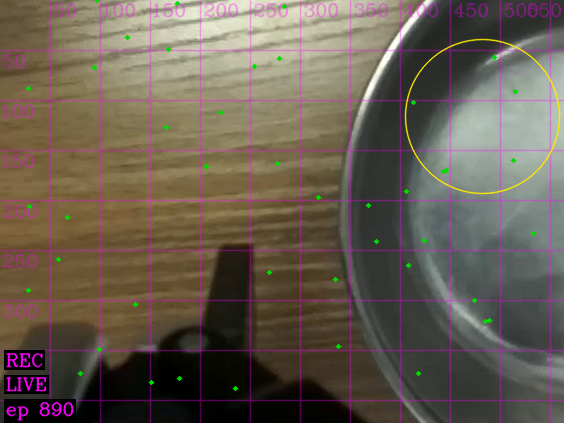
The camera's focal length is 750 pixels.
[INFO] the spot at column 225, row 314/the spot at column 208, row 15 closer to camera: spot at column 225, row 314
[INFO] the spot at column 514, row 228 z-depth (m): 0.193
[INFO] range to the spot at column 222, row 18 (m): 0.204
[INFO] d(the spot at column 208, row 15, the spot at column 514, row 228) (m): 0.099
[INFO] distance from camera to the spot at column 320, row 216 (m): 0.202
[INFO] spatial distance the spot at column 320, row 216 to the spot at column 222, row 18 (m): 0.060
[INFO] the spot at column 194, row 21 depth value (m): 0.204
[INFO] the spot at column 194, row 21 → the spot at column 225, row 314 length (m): 0.103
